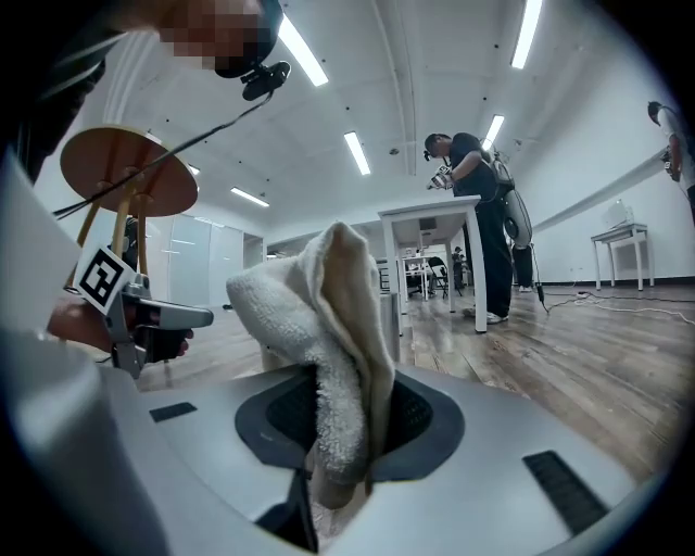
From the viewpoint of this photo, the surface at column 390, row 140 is 304.3 cm away.
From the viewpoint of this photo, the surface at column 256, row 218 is 531.3 cm away.
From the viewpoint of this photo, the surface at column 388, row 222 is 94.1 cm away.
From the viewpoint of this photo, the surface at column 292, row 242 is 565.8 cm away.
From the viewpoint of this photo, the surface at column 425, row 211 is 85.2 cm away.
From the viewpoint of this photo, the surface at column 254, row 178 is 398.1 cm away.
